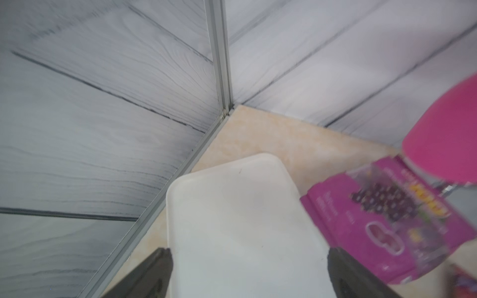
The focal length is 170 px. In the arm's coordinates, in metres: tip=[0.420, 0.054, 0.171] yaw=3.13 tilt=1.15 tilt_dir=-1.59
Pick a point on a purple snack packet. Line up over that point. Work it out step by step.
Purple snack packet: at (387, 219)
Spot straight below the gripper: (241, 277)
Gap right in the image ≈ 0.170 m
Gap up in the image ≈ 0.047 m
Image right, in the arm's axes = (cos(yaw), sin(yaw)) = (cos(3.13), sin(3.13)) = (-1.000, 0.012)
Image up, in the arm's axes = (-sin(yaw), cos(yaw)) = (-0.012, -1.000)
Move = gap right × image right + gap up × image up = 0.170 × (-1.000, 0.012) + 0.047 × (-0.012, -1.000) = (-0.171, -0.045) m
New position = tip + move = (0.420, 0.054) + (-0.171, -0.045) = (0.249, 0.009) m
Length of the move = √((-0.171)² + (-0.045)²) = 0.177 m
Already lined up (within 0.02 m)? 0.177 ≥ 0.02, so no
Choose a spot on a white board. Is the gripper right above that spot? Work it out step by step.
White board: at (240, 219)
Spot straight below the gripper: (241, 277)
Gap right in the image ≈ -0.003 m
Gap up in the image ≈ 0.071 m
Image right, in the arm's axes = (cos(yaw), sin(yaw)) = (cos(3.13), sin(3.13)) = (-1.000, 0.012)
Image up, in the arm's axes = (-sin(yaw), cos(yaw)) = (-0.012, -1.000)
Move = gap right × image right + gap up × image up = -0.003 × (-1.000, 0.012) + 0.071 × (-0.012, -1.000) = (0.002, -0.071) m
New position = tip + move = (0.420, 0.054) + (0.002, -0.071) = (0.422, -0.017) m
Length of the move = √(0.002² + (-0.071)²) = 0.071 m
Lined up (within 0.02 m)? 0.071 ≥ 0.02, so no
